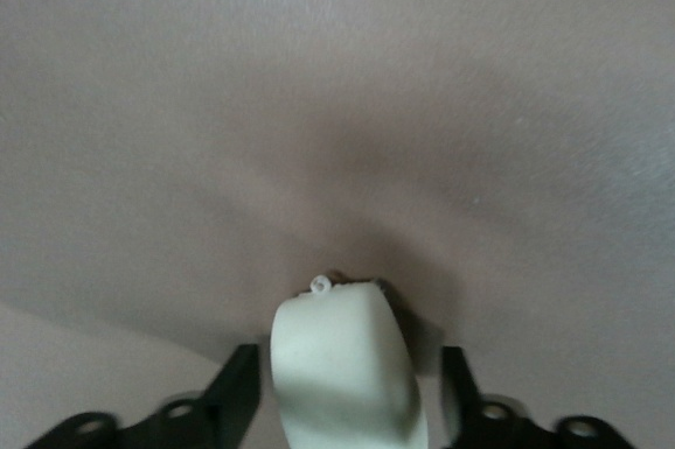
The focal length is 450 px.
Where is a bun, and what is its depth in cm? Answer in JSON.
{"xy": [345, 395], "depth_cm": 11.7}
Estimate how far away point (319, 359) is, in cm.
12.0
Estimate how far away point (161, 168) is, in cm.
13.9
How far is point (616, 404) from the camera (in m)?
0.167
